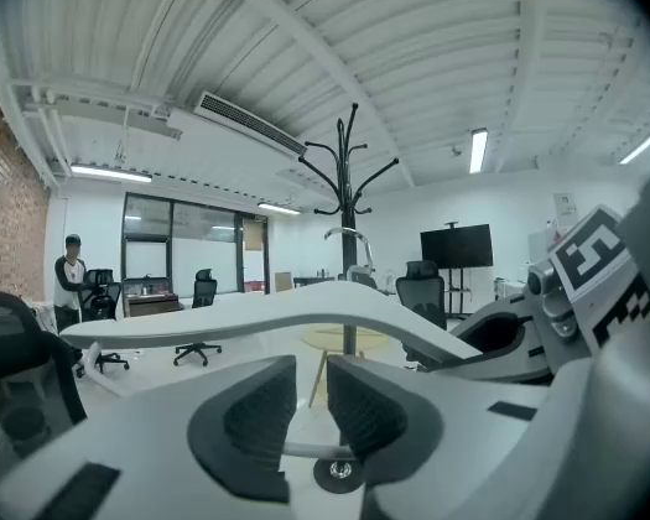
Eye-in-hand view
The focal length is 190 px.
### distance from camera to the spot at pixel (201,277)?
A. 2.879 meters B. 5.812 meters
A. 2.879 meters

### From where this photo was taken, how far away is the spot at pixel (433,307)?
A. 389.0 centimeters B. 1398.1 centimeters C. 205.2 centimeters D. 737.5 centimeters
C. 205.2 centimeters

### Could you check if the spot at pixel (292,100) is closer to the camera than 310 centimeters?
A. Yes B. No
A. Yes

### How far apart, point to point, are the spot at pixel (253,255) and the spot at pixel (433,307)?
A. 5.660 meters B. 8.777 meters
A. 5.660 meters

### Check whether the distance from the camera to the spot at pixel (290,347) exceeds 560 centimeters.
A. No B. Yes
A. No

